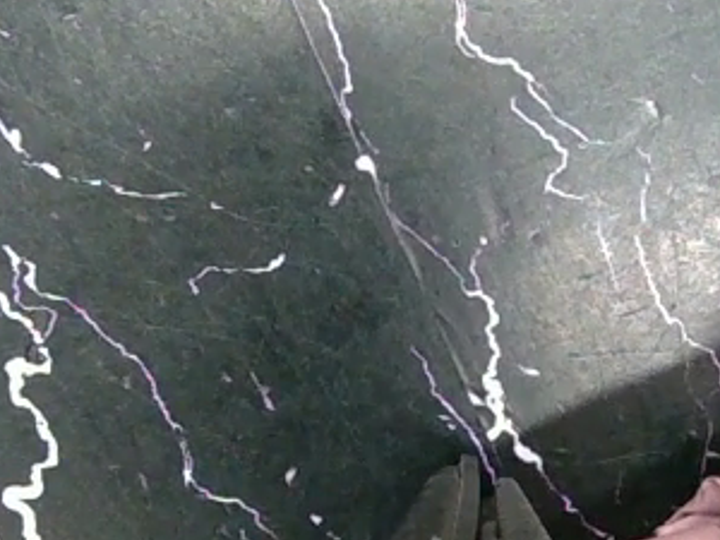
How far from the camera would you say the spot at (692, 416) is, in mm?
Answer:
145 millimeters
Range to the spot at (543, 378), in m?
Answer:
0.144 meters
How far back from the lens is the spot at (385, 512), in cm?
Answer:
14.8 centimeters
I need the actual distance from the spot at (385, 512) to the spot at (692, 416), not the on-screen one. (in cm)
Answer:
4.7 centimeters
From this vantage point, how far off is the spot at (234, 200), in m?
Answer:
0.140 meters
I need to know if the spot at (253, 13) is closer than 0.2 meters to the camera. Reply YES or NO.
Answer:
YES
